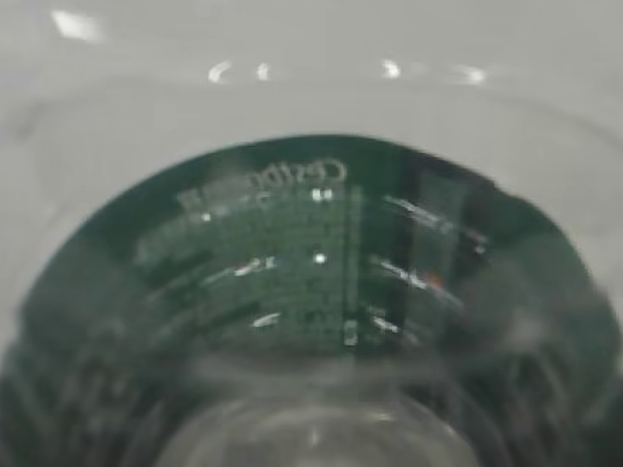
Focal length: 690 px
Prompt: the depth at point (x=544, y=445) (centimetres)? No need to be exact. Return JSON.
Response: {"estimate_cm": 8}

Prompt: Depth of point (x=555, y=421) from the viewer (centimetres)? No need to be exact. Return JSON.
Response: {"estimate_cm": 8}

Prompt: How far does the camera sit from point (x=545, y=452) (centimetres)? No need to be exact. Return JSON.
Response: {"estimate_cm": 8}

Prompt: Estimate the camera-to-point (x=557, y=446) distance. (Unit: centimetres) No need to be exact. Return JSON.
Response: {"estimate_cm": 8}

